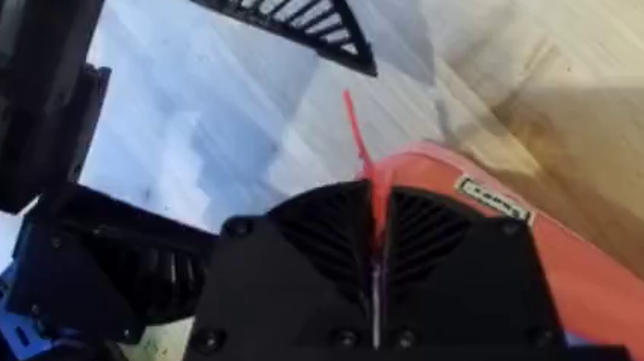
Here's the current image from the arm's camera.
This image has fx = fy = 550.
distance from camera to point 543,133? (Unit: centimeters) 27.2cm
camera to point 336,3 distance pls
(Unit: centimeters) 20.5cm
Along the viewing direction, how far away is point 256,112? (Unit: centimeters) 33.9cm
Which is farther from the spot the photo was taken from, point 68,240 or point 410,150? Point 410,150
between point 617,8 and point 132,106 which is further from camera Point 132,106
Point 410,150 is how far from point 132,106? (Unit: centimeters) 19.3cm
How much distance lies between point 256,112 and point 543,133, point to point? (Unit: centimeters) 16.7cm
